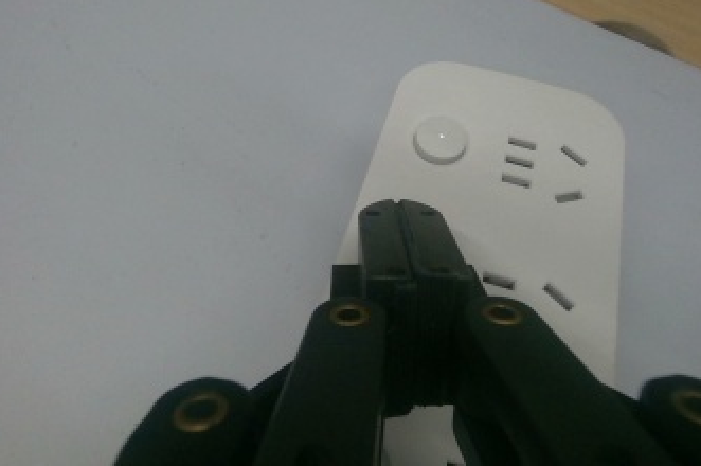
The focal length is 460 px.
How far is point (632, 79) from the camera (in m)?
0.18
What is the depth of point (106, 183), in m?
0.15
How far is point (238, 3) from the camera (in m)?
0.18
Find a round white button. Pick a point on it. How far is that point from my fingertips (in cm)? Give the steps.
Where the fingertips would meet: pixel (380, 247), depth: about 11.2 cm
Round white button: pixel (441, 140), depth: about 12.1 cm
Forward = object depth - fingertip depth = 12.1 - 11.2 = 0.9 cm
Right of the fingertips: about 1.7 cm
Down from the fingertips: about -2.7 cm
Total distance = sqrt(forward^2 + right^2 + down^2) = sqrt(0.9^2 + 1.7^2 + (-2.7)^2) = 3.3 cm
